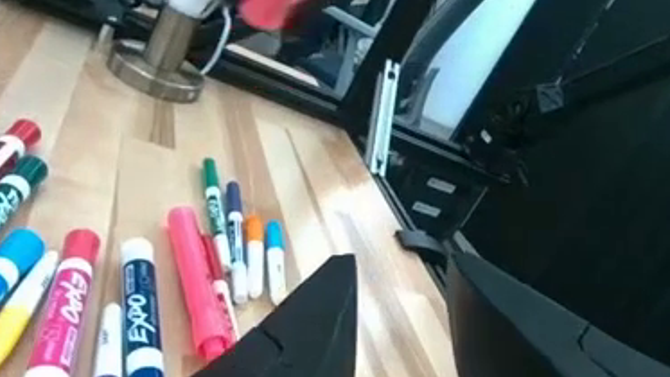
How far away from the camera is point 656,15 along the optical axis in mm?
2277

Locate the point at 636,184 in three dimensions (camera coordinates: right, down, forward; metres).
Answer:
(1.158, -0.018, 2.183)

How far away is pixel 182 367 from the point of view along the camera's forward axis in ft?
0.963

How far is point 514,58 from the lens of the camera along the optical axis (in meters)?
2.995

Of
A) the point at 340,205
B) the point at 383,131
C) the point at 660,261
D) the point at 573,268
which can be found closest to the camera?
the point at 340,205

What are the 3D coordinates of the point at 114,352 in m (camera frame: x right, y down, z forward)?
(-0.100, 0.075, 0.268)

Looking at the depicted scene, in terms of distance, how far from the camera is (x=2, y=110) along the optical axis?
41.4 cm

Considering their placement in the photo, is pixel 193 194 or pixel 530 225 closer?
pixel 193 194

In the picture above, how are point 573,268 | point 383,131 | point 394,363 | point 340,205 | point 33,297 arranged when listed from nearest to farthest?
1. point 33,297
2. point 394,363
3. point 340,205
4. point 383,131
5. point 573,268

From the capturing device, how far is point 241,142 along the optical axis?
1.861 ft

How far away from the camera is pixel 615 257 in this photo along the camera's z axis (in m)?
2.187

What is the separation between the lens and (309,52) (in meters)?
2.254

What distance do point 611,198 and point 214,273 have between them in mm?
2233

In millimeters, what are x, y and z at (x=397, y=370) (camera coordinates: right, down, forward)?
(41, 118, 377)

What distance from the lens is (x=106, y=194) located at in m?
0.388

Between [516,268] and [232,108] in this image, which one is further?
[516,268]

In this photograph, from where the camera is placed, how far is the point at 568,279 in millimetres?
2352

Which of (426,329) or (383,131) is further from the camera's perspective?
(383,131)

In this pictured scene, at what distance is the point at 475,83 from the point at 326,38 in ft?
4.668

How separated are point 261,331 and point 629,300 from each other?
2330mm

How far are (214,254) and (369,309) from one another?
12.0cm

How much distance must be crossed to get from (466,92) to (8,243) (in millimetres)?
3283

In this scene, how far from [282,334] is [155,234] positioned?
0.322 m
